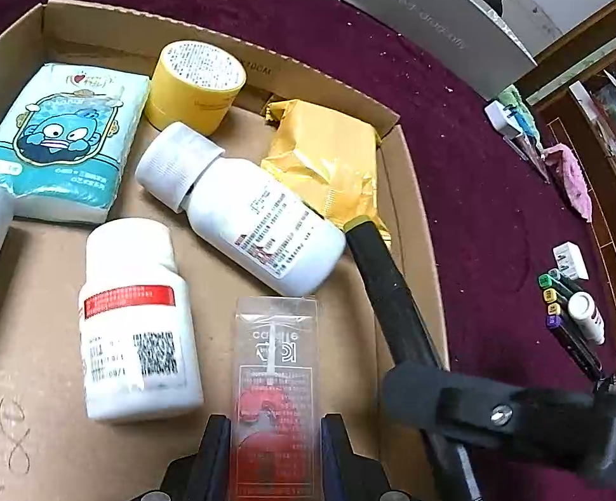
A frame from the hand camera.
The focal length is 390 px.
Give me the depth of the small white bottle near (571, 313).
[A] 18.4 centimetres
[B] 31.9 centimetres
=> [B] 31.9 centimetres
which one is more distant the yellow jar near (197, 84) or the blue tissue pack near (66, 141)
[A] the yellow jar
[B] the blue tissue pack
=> [A] the yellow jar
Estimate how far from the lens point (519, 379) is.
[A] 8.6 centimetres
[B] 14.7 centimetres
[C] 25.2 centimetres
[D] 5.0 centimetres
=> [C] 25.2 centimetres
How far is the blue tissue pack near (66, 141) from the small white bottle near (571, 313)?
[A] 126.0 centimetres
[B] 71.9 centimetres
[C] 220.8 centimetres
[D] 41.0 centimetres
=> [D] 41.0 centimetres
